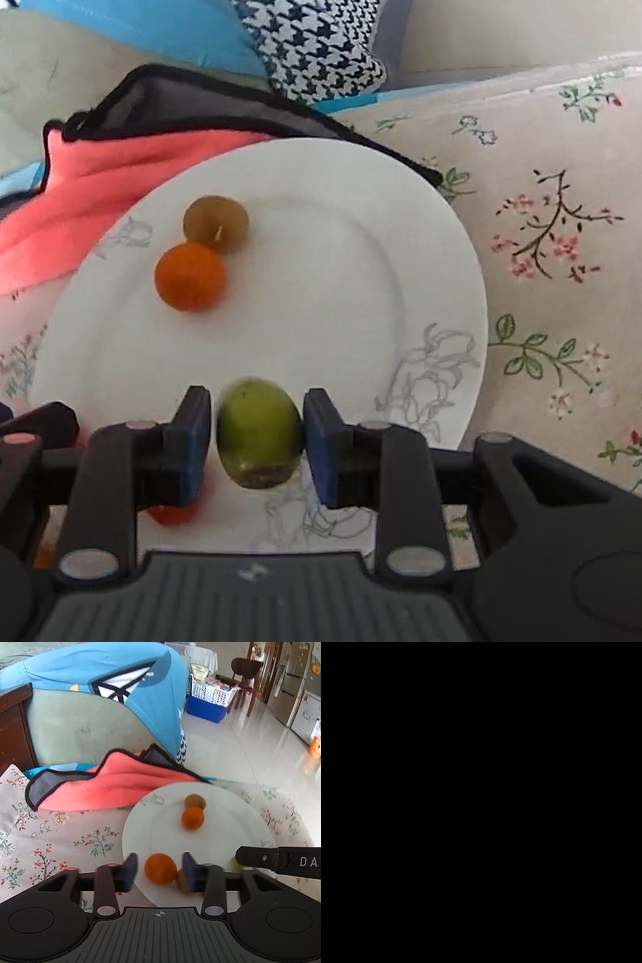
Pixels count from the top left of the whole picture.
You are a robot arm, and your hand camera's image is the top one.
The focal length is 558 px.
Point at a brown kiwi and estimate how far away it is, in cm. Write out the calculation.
Pixel: (215, 224)
Opposite edges: (186, 210), (248, 235)
Span in the image = √((248 - 186)² + (235 - 210)²) = 67 px
Actual span ≈ 3.0 cm
Distance = focal length × actual span / span in the image = 558 × 3.0 / 67 = 25.0 cm
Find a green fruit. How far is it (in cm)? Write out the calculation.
Pixel: (259, 433)
Opposite edges: (259, 379), (259, 489)
Span in the image = 489 - 379 = 110 px
Actual span ≈ 2.8 cm
Distance = focal length × actual span / span in the image = 558 × 2.8 / 110 = 14.2 cm
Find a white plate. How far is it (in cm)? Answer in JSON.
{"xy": [409, 246], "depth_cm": 20.5}
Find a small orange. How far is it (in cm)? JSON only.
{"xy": [190, 278], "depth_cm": 22.7}
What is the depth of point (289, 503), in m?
0.17
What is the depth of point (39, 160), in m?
0.44
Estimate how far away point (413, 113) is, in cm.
27.0
